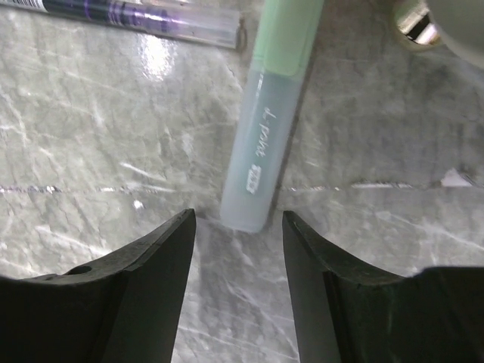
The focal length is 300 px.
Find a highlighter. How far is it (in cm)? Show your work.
Location: (261, 151)
Edges: (241, 106), (293, 118)
Apparent size = sqrt((293 - 241)^2 + (118 - 106)^2) = 53 px
Real size ≈ 2.5 cm
Distance = focal length * real size / apparent size = 300 * 2.5 / 53 = 14.2 cm
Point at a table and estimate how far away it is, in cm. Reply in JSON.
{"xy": [91, 136], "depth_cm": 14.8}
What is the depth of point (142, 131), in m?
0.146
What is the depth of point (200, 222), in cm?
15.7
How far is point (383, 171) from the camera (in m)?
0.146
